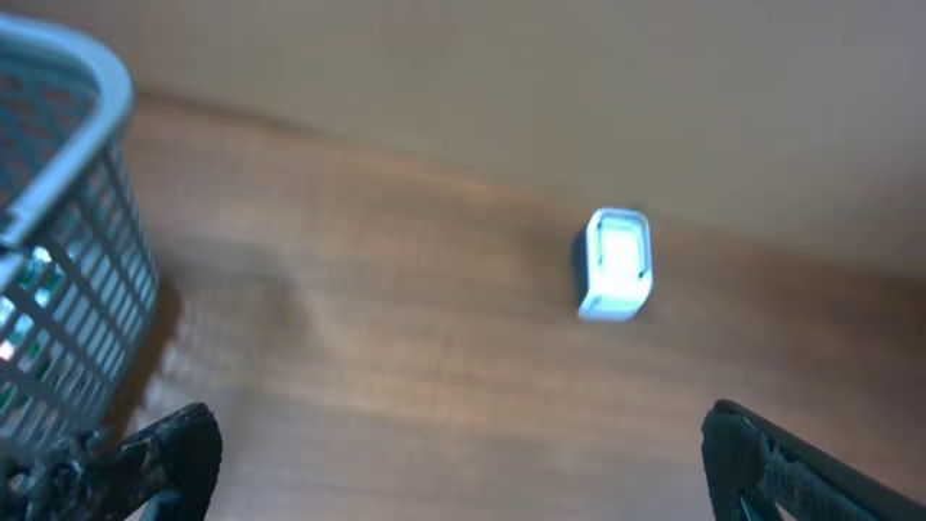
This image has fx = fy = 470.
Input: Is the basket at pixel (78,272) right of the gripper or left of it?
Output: Left.
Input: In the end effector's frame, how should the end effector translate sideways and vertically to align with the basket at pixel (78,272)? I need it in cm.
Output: 27.5cm left, 8.1cm down.
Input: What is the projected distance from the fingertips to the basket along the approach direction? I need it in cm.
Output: 22.2cm.
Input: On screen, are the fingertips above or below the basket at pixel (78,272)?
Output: Below.
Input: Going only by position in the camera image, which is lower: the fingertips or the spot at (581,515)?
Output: The spot at (581,515).
